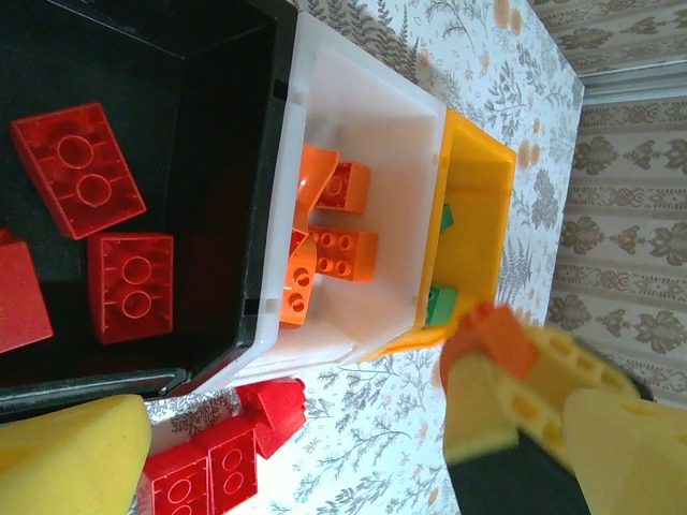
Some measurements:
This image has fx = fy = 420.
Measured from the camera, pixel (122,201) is 0.181 meters away.
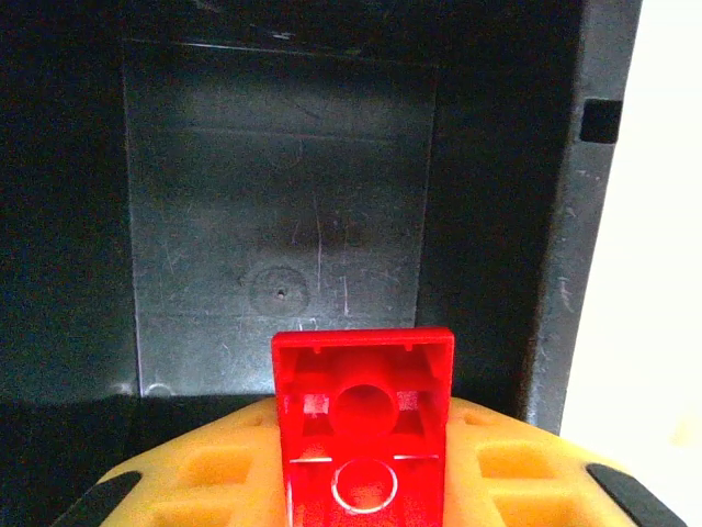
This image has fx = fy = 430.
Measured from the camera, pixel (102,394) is 0.125 meters away.
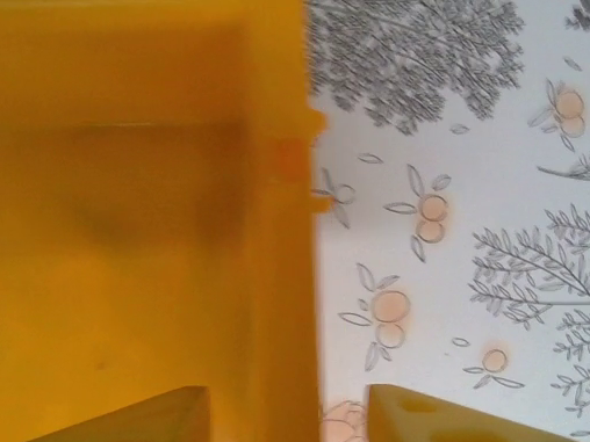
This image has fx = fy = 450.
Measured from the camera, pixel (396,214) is 0.156 meters away.
